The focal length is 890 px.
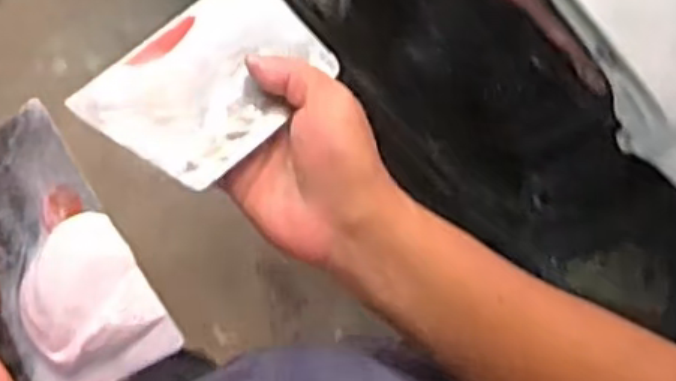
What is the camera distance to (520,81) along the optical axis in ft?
3.481

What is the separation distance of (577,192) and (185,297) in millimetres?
720

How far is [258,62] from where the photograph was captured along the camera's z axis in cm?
49.5

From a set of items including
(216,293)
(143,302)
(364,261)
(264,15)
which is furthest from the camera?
(216,293)

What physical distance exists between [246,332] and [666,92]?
33.60 inches

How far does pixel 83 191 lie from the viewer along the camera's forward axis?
0.443 meters

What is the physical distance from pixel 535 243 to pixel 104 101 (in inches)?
30.42

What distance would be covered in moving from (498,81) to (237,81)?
2.025 ft

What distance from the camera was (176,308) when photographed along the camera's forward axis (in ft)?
5.031

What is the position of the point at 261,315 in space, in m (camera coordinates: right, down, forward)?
(-0.130, 0.213, 1.512)

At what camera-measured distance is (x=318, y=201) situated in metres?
0.484

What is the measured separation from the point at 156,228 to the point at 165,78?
40.87 inches

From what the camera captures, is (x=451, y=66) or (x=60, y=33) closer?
(x=451, y=66)

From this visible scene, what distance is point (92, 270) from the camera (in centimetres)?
43.0

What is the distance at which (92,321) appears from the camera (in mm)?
426

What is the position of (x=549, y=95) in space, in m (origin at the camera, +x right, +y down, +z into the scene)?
(0.244, -0.110, 1.048)

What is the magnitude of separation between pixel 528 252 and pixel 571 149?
173mm

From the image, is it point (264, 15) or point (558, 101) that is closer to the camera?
point (264, 15)

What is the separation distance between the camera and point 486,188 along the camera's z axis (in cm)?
116.1

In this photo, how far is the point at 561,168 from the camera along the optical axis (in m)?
1.089

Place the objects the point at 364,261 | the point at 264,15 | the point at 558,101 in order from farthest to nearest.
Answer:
the point at 558,101, the point at 264,15, the point at 364,261

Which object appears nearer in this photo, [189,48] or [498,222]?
[189,48]

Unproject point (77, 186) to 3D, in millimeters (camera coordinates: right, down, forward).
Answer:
(-131, -2, 442)
